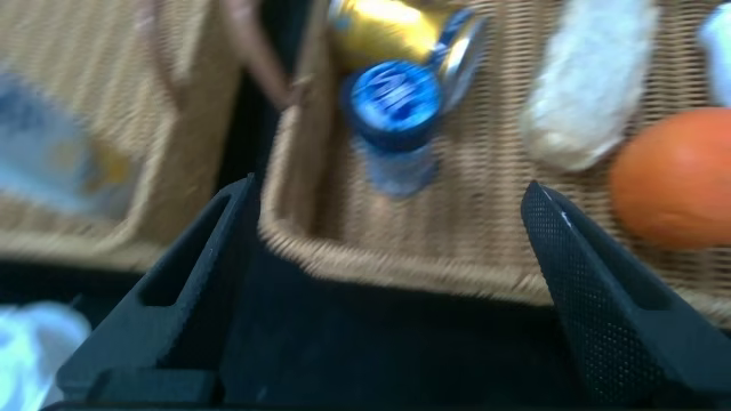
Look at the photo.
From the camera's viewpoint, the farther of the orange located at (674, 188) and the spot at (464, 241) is the spot at (464, 241).
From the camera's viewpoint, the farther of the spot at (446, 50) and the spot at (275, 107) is the spot at (275, 107).
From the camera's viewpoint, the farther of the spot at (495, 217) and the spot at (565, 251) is the spot at (495, 217).
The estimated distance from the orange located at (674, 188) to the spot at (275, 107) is 26.4cm.
